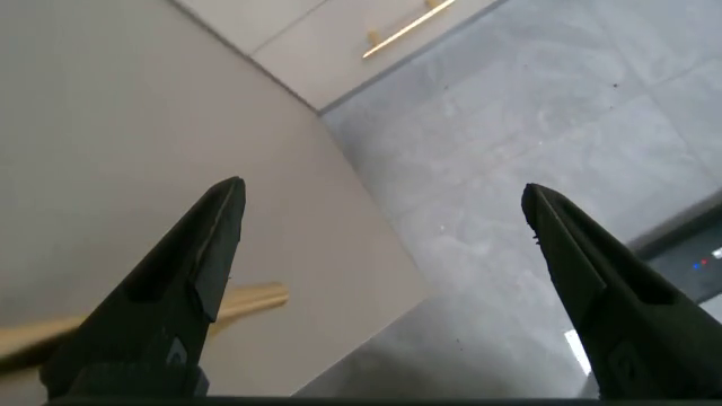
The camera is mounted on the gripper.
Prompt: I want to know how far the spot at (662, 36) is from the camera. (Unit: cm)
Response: The camera is 59.5cm from the spot at (662, 36).

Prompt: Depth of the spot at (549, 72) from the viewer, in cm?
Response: That's 65.3cm.

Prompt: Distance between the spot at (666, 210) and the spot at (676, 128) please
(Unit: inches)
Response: Around 5.3in, point to point.

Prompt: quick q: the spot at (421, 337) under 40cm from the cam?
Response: No.

